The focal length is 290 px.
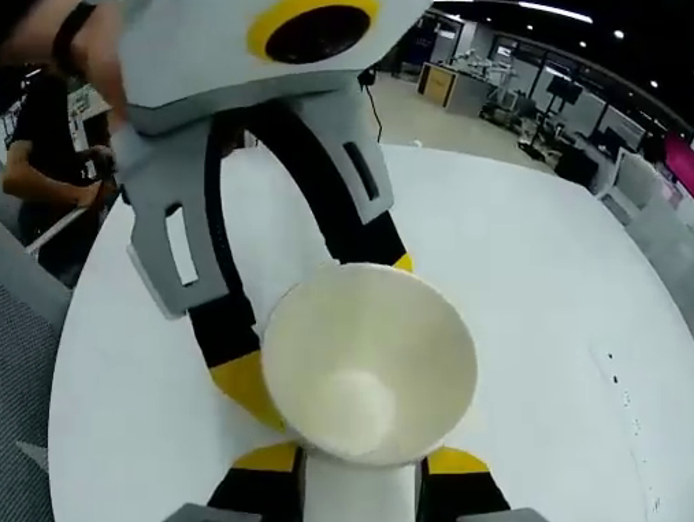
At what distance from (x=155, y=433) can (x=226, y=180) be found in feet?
1.076

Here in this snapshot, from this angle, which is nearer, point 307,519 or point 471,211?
point 307,519

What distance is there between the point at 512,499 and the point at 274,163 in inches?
19.41

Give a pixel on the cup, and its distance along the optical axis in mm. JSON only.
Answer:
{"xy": [366, 362], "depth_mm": 107}

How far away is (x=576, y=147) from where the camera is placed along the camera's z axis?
2825 millimetres

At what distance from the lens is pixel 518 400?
0.197 metres

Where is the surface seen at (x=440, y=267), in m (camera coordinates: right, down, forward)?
(0.099, 0.006, 0.296)

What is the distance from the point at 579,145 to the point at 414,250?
14.309ft

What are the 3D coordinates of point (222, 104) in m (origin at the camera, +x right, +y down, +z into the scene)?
(-0.039, -0.051, 0.075)

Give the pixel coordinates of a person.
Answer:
(56, 145)

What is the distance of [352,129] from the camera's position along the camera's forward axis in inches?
4.48

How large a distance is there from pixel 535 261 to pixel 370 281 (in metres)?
0.341

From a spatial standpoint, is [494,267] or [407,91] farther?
[407,91]

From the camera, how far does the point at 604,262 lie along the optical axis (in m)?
0.393

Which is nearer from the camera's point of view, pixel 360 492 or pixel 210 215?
pixel 210 215

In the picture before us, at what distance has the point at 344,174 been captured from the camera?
0.381ft

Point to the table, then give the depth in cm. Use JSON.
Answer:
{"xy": [563, 310], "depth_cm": 28.2}

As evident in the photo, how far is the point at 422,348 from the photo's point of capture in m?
0.102

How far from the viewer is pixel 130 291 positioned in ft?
0.746

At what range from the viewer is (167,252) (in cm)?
7.9
